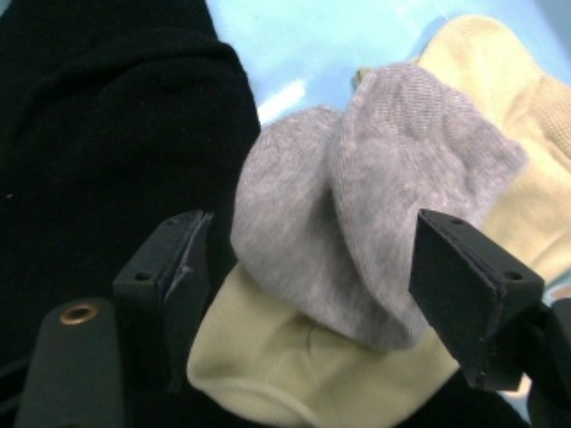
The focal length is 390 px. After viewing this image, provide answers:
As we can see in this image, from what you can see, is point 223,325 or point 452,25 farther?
point 452,25

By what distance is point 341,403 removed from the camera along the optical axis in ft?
0.364

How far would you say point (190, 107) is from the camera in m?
0.118

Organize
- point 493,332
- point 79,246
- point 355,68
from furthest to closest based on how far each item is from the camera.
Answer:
point 355,68 > point 79,246 > point 493,332

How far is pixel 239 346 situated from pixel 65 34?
0.358 ft

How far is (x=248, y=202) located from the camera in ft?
0.379

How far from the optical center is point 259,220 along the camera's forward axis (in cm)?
11.2

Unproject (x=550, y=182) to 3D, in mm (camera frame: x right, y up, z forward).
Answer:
(97, 11, 144)

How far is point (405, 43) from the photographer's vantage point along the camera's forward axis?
0.533ft

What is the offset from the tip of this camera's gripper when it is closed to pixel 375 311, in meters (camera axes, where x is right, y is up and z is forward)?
(0.022, -0.023, 0.007)

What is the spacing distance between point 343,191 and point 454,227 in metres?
0.028

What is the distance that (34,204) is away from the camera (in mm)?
106

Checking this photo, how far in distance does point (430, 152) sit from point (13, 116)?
0.127 meters

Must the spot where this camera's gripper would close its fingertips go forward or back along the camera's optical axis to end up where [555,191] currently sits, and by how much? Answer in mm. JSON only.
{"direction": "forward", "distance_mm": 30}

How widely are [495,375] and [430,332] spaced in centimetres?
5.9

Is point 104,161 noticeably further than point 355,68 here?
No

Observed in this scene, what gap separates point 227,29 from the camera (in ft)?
0.466

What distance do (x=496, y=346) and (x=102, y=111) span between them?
0.111m

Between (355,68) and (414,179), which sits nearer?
(414,179)

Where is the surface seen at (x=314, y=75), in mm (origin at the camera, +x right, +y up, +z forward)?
(11, 53, 150)

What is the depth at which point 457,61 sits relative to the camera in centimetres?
15.9

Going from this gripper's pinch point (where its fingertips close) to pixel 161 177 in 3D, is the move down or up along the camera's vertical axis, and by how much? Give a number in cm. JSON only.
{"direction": "up", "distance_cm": 1.9}

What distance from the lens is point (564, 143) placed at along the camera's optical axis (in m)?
0.149

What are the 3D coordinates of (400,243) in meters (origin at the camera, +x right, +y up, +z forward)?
(0.033, -0.008, 0.112)

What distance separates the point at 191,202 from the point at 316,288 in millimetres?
47

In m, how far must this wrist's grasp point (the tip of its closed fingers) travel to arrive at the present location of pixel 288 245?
0.006

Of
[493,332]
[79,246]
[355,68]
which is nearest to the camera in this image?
[493,332]
